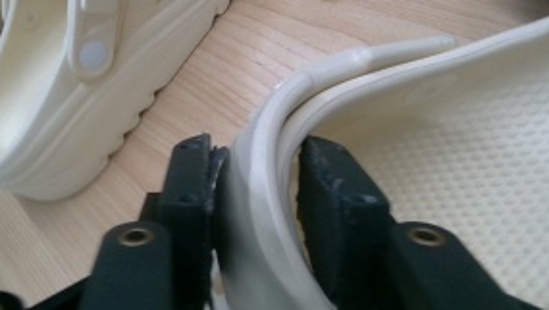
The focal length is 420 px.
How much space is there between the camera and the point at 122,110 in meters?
0.225

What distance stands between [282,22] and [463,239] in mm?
141

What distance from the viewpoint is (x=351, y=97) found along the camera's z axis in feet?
0.397

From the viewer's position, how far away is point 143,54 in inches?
8.62

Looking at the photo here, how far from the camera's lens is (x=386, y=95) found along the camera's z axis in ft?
0.440

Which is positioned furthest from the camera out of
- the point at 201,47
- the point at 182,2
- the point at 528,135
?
the point at 201,47

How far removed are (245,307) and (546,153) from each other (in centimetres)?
11.6

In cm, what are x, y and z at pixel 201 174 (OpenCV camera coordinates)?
(-1.6, 0.4, 8.7)

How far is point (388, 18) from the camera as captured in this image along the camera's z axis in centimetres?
20.6

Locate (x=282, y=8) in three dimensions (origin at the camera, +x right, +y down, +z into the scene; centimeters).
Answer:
(0.4, -8.1, 23.2)

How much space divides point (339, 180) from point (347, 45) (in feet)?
0.455

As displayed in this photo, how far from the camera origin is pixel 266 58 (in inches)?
8.82

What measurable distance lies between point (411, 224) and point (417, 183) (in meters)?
0.090

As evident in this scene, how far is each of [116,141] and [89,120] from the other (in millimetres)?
24

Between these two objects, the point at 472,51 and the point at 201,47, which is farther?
the point at 201,47

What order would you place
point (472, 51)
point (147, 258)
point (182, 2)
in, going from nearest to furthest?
point (147, 258), point (472, 51), point (182, 2)

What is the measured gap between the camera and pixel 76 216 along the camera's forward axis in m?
0.235

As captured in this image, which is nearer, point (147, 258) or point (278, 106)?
point (147, 258)

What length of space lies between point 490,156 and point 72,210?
0.214m

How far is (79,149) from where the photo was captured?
21.7 centimetres

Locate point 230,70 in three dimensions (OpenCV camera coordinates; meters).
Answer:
(-0.025, -0.047, 0.230)

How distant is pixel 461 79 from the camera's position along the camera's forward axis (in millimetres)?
143

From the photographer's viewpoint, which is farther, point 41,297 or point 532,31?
point 41,297
